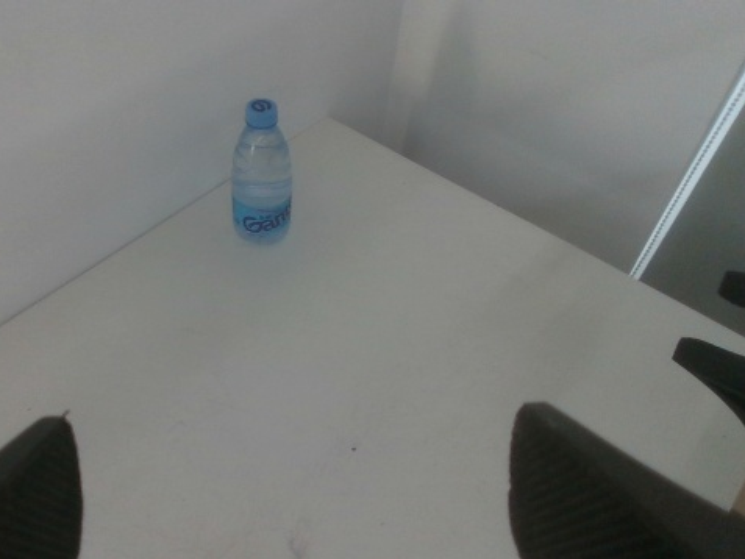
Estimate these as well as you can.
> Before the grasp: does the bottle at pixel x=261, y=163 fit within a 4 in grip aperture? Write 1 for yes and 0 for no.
1
